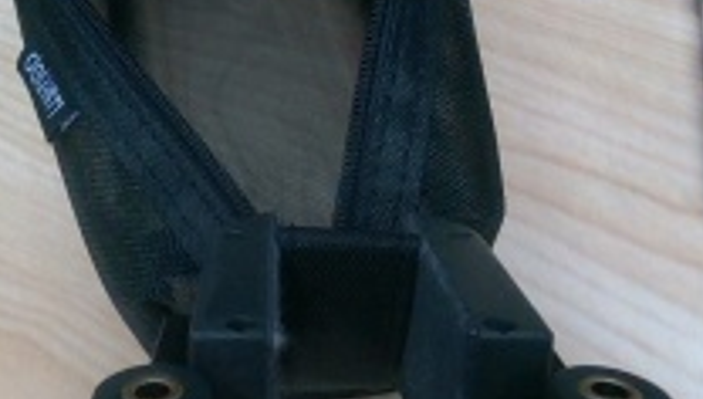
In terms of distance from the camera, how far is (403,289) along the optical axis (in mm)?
98

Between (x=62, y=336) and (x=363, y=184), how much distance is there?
0.100 m

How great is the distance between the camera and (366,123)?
0.397 ft

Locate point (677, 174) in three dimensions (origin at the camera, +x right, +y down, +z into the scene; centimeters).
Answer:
(8.4, -0.6, 20.4)

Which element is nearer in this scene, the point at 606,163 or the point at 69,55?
the point at 69,55

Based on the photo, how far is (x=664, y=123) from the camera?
21.4 cm

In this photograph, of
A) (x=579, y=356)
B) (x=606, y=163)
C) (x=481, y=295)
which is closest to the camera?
(x=481, y=295)

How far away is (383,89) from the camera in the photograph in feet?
0.407

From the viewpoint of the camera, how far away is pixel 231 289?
82 mm

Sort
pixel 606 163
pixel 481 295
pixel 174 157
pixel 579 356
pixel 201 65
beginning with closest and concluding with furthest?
pixel 481 295, pixel 174 157, pixel 579 356, pixel 606 163, pixel 201 65

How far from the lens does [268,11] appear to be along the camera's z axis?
0.239 meters

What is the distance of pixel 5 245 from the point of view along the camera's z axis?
0.616 ft

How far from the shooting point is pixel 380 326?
101mm

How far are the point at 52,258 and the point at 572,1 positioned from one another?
17.6 centimetres

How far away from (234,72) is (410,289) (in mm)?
142

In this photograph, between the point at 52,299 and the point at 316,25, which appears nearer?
the point at 52,299

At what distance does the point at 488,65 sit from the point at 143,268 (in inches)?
5.76

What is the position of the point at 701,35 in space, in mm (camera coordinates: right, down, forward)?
(103, -48, 235)

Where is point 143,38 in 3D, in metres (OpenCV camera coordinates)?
(-0.067, -0.051, 0.233)

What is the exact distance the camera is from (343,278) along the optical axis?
0.097 metres

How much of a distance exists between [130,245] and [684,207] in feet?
0.477

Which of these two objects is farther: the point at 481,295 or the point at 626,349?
the point at 626,349

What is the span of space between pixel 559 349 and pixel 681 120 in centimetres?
8.2
